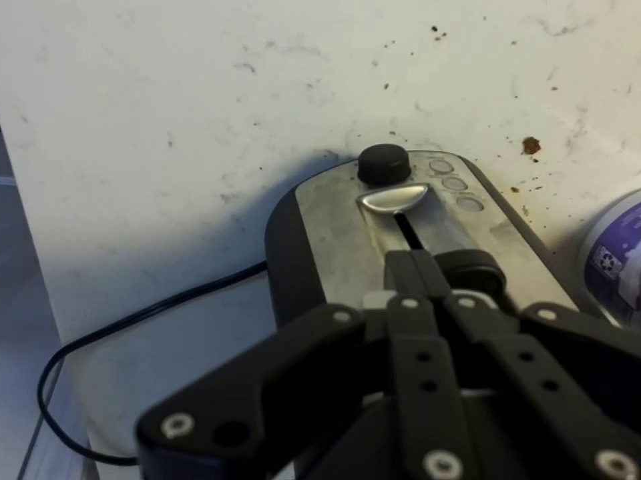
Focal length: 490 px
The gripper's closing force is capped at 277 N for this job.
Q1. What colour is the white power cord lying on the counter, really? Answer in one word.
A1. Black

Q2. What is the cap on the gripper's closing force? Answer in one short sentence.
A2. The closing force is capped at 277 N.

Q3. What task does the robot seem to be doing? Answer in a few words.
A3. Operating a toaster

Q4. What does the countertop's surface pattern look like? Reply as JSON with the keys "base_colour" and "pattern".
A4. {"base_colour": "white", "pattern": "grey marble-like veins"}

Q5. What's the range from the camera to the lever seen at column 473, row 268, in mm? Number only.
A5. 203

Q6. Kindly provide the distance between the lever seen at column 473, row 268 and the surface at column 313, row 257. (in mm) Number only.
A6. 74

